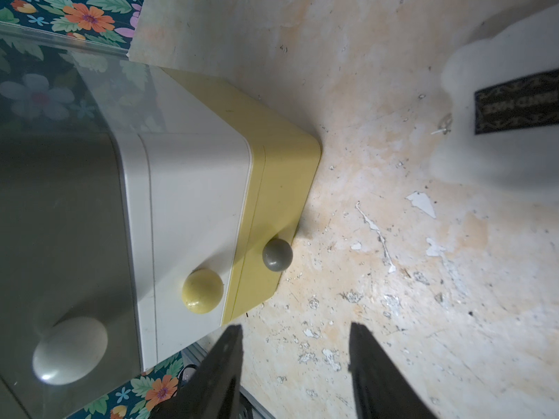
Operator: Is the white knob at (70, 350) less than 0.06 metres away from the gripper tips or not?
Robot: No
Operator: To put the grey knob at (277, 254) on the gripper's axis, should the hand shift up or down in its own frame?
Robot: Down
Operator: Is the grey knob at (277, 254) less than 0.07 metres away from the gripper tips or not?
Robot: No
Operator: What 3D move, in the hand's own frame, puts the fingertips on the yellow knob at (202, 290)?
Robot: Left: 0.062 metres, down: 0.037 metres, forward: 0.060 metres
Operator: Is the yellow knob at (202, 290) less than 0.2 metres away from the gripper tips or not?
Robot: Yes
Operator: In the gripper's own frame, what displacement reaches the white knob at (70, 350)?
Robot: Left: 0.113 metres, down: 0.028 metres, forward: 0.013 metres
